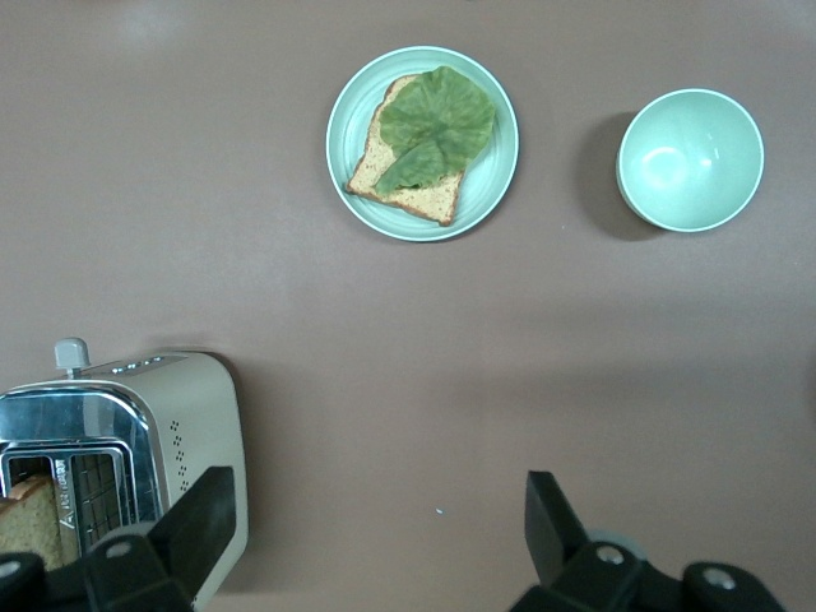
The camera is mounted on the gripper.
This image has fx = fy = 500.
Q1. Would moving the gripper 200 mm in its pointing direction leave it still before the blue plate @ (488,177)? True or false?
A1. true

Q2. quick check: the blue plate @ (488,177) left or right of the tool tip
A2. right

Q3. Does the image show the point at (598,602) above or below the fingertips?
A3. below

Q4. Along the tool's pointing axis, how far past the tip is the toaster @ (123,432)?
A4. 21.7 cm

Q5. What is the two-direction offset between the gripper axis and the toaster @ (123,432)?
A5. left: 21.7 cm, then down: 5.3 cm

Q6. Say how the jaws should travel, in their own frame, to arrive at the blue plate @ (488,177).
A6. right: 9.1 cm, then up: 17.1 cm, then forward: 37.4 cm

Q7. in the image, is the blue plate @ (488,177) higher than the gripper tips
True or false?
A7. true

